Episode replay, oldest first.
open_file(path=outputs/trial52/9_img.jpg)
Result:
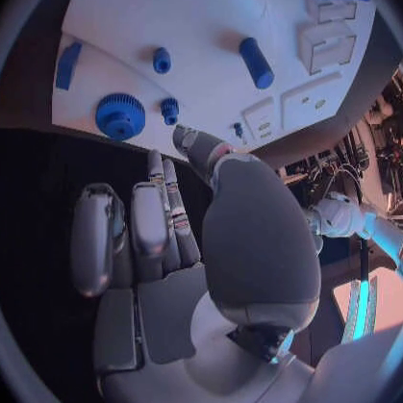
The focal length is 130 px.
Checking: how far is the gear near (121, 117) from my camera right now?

110 millimetres

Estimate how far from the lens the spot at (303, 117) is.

190 millimetres

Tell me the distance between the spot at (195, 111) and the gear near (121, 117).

90 millimetres

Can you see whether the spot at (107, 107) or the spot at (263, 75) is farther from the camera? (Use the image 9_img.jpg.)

the spot at (107, 107)

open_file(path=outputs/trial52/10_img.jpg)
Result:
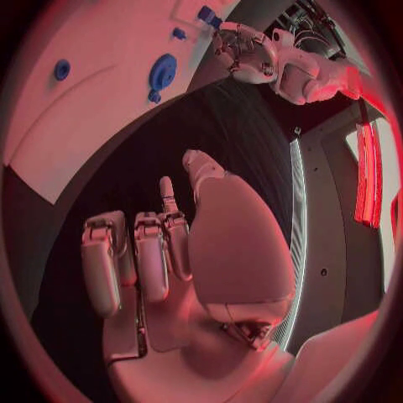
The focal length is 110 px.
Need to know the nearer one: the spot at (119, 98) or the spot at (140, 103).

the spot at (119, 98)

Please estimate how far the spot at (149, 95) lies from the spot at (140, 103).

24 millimetres

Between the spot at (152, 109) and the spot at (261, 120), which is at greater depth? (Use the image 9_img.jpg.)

the spot at (261, 120)

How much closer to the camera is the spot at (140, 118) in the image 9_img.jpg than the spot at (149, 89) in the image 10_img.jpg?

31 millimetres

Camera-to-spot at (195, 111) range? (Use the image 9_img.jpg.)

152 millimetres

